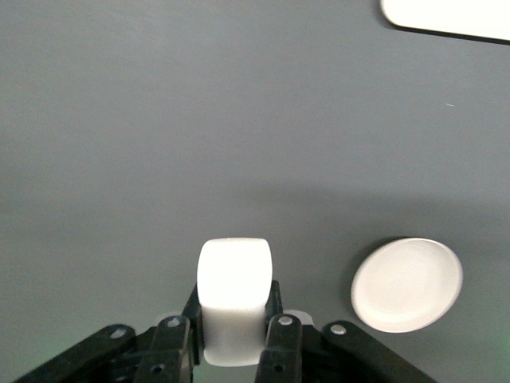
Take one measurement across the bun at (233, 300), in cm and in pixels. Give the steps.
Real span ≈ 6.2 cm
Edges: (233, 238), (235, 366)
Span in pixels = √((235 - 233)² + (366 - 238)²) = 128 px
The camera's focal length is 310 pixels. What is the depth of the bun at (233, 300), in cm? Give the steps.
Distance = focal length · real span / span in pixels = 310 · 6.2 / 128 = 15.0 cm
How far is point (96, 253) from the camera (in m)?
0.521
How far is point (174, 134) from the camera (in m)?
0.468
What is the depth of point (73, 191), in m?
0.486
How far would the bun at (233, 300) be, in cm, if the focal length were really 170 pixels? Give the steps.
Distance = focal length · real span / span in pixels = 170 · 6.2 / 128 = 8.2 cm
